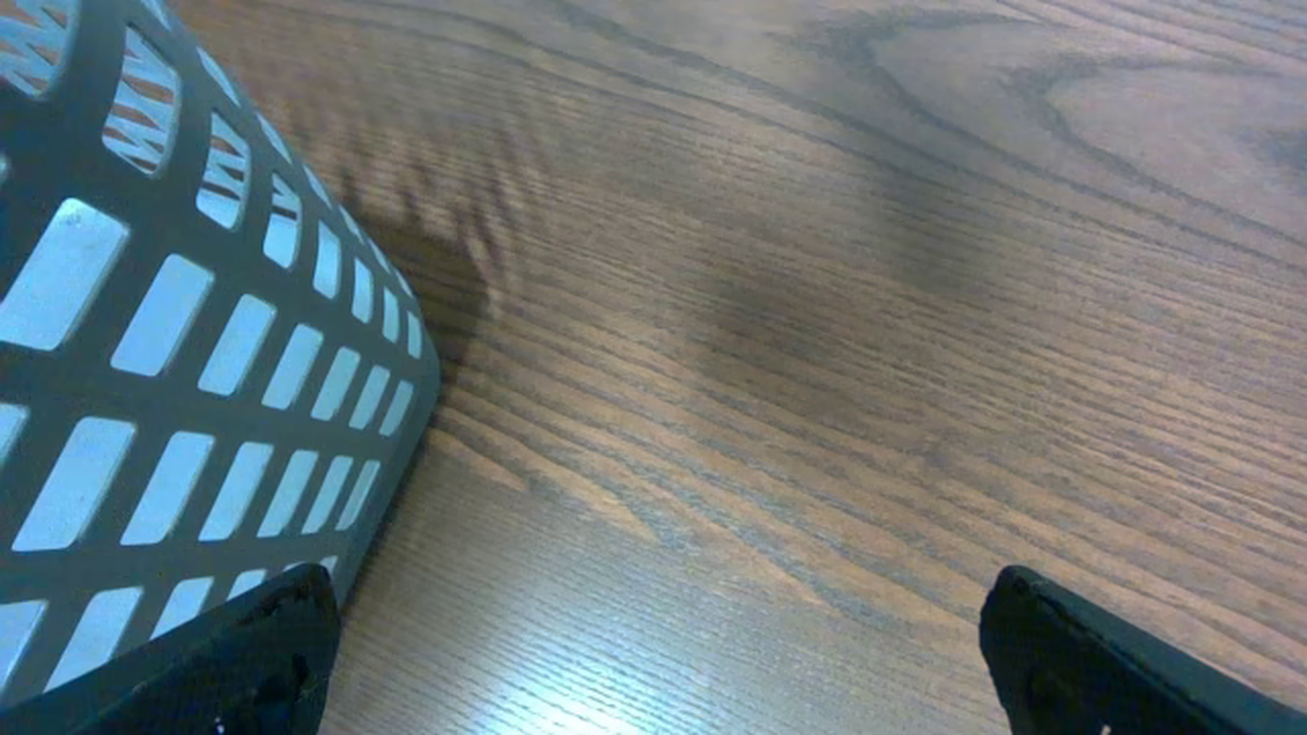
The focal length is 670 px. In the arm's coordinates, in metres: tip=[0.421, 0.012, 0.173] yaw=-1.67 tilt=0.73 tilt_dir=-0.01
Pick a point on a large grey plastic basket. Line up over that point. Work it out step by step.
Large grey plastic basket: pixel (219, 368)
Going straight down, the gripper lands at: (692, 570)
Offset right in the picture ≈ -0.103 m
Offset up in the picture ≈ 0.047 m
Picture right, in the arm's axes = (cos(yaw), sin(yaw)) = (cos(-1.67), sin(-1.67)) = (-0.099, -0.995)
Picture up, in the arm's axes = (-sin(yaw), cos(yaw)) = (0.995, -0.099)
Move = offset right · picture right + offset up · picture up = -0.103 · (-0.099, -0.995) + 0.047 · (0.995, -0.099) = (0.057, 0.098) m
Target = tip + move = (0.421, 0.012) + (0.057, 0.098) = (0.478, 0.110) m
Length of the move = √(0.057² + 0.098²) = 0.113 m
Lined up to begin with (within 0.02 m)? 0.113 ≥ 0.02, so no
